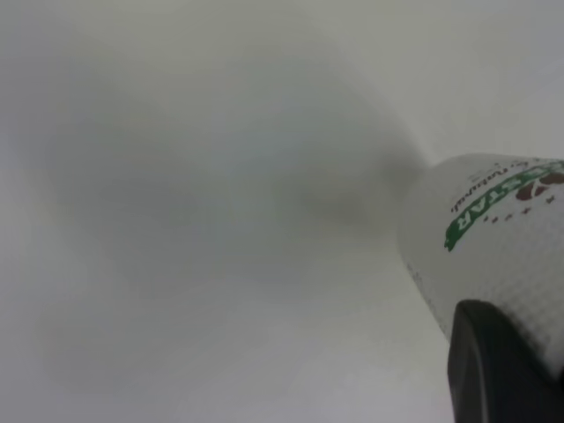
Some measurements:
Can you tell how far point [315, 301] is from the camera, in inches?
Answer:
About 10.8 inches from the camera.
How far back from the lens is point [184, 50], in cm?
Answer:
Roughly 25.2 centimetres.
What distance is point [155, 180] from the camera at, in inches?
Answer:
10.0 inches.
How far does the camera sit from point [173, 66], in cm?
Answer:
I'd say 25.3 centimetres.
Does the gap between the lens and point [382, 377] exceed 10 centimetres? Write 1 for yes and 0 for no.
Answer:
1
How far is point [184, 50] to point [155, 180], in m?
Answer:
Just about 0.062 metres.
